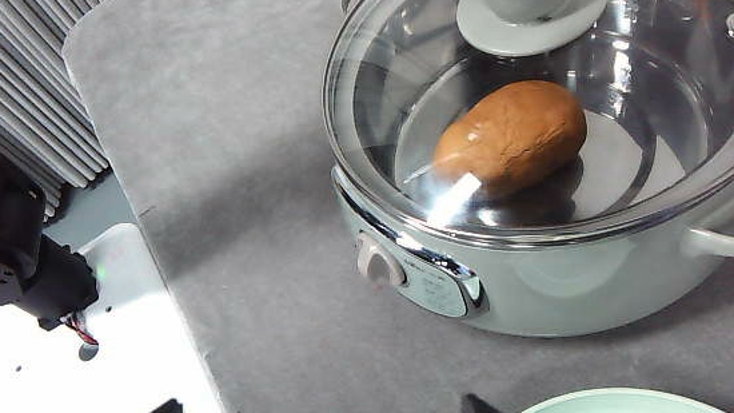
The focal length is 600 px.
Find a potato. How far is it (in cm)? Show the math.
Location: (523, 132)
Edge pixels: (450, 179), (574, 99)
Size in pixels = √((574 − 450)² + (179 − 99)²) = 148 px
Real size ≈ 8.2 cm
Depth = focal length × real size / size in pixels = 600 × 8.2 / 148 = 33.2 cm
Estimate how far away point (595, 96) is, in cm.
40.8
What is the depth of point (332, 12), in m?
0.585
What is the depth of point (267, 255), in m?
0.487
